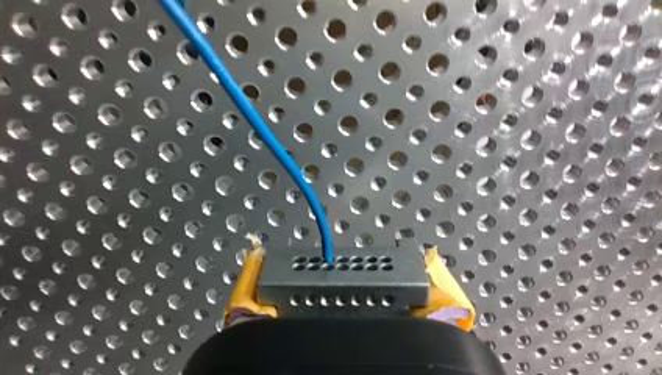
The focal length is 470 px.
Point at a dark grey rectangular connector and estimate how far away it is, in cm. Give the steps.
Pixel: (373, 285)
Endpoints: (259, 284), (426, 278)
Size in pixels = sqrt((426 - 259)^2 + (284 - 278)^2) = 167 px
Physical size: about 4.0 cm
Depth = focal length * physical size / size in pixels = 470 * 4.0 / 167 = 11.3 cm
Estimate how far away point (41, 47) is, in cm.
18.9
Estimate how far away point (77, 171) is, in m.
0.212
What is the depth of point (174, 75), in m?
0.198
